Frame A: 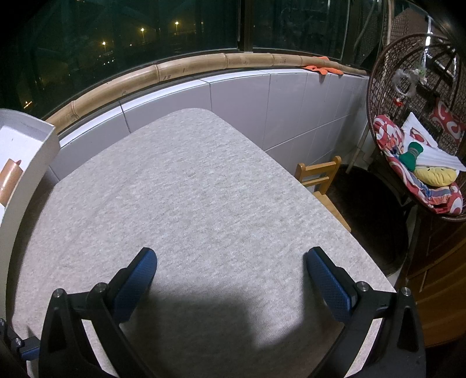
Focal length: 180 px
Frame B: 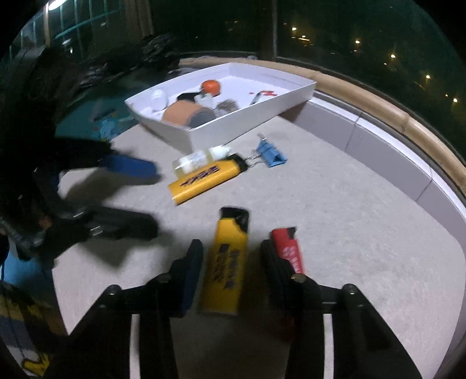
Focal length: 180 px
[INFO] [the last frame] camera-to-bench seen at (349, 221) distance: 13.4 centimetres
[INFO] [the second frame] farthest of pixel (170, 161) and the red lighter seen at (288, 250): pixel (170, 161)
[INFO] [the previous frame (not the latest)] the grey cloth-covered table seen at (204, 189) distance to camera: 14.4 centimetres
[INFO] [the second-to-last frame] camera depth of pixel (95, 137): 25.3 centimetres
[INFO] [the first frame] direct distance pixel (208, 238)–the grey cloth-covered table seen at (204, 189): 4.2 centimetres
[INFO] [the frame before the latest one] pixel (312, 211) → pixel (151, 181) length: 13.9 centimetres
